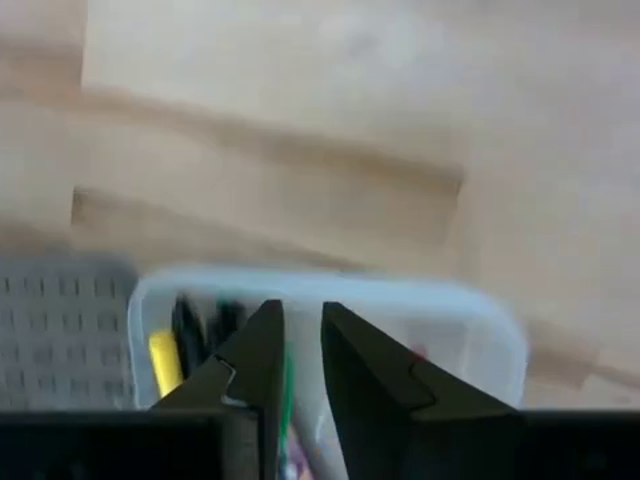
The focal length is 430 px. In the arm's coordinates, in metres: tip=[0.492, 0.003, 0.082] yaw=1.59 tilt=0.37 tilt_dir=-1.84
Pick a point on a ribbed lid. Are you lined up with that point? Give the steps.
Ribbed lid: at (20, 335)
Spot straight below the gripper: (348, 253)
Offset right in the image ≈ -0.149 m
Offset up in the image ≈ -0.046 m
Image right, in the arm's axes = (cos(yaw), sin(yaw)) = (cos(1.59), sin(1.59)) = (-0.019, 1.000)
Image up, in the arm's axes = (-sin(yaw), cos(yaw)) = (-1.000, -0.019)
Move = offset right × image right + offset up × image up = -0.149 × (-0.019, 1.000) + (-0.046) × (-1.000, -0.019) = (0.049, -0.148) m
Target = tip + move = (0.492, 0.003) + (0.049, -0.148) = (0.541, -0.145) m
Length of the move = √(0.049² + (-0.148)²) = 0.156 m
Lined up (within 0.02 m)? 0.156 ≥ 0.02, so no
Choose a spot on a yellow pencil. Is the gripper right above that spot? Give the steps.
Yellow pencil: at (163, 360)
Spot straight below the gripper: (348, 253)
Offset right in the image ≈ -0.059 m
Offset up in the image ≈ -0.035 m
Image right, in the arm's axes = (cos(yaw), sin(yaw)) = (cos(1.59), sin(1.59)) = (-0.019, 1.000)
Image up, in the arm's axes = (-sin(yaw), cos(yaw)) = (-1.000, -0.019)
Move = offset right × image right + offset up × image up = -0.059 × (-0.019, 1.000) + (-0.035) × (-1.000, -0.019) = (0.036, -0.058) m
Target = tip + move = (0.492, 0.003) + (0.036, -0.058) = (0.528, -0.055) m
Length of the move = √(0.036² + (-0.058)²) = 0.068 m
Lined up (within 0.02 m)? 0.068 ≥ 0.02, so no
